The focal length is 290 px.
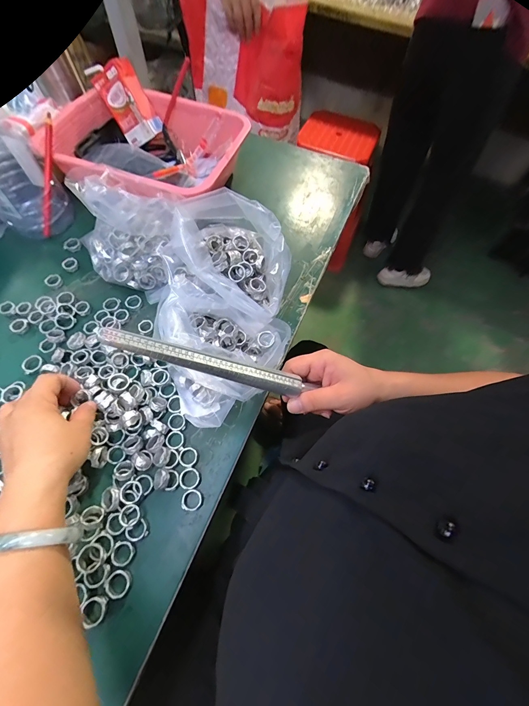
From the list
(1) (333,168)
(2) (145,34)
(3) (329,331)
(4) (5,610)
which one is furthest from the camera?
(2) (145,34)

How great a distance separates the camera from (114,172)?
411 millimetres

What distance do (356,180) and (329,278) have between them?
0.803 meters

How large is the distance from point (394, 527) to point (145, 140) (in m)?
0.663

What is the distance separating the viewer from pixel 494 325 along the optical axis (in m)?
1.341

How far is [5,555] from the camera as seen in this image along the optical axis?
0.670 ft

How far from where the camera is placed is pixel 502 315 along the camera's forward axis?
4.563 feet

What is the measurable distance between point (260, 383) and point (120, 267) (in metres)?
0.279

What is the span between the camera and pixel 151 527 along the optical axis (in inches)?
11.98

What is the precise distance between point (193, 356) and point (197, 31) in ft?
2.762

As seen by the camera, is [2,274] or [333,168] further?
[333,168]

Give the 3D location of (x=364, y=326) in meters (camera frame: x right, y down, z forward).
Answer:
(0.423, -0.111, 1.238)

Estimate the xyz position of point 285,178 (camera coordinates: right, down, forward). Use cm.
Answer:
(3.9, -32.4, 54.2)

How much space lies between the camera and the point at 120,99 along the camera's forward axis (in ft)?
1.605

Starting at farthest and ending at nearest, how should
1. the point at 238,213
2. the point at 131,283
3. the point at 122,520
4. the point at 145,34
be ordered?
the point at 145,34
the point at 131,283
the point at 238,213
the point at 122,520

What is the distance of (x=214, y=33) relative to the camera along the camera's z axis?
64.8 cm

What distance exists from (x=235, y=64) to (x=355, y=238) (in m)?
0.788

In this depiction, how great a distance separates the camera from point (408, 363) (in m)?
1.199

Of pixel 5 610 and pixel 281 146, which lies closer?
pixel 5 610

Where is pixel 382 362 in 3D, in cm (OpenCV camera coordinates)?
(48.6, 3.7, 119.9)

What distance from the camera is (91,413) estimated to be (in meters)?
0.311

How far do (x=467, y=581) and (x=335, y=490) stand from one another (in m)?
0.078

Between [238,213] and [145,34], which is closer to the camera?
[238,213]
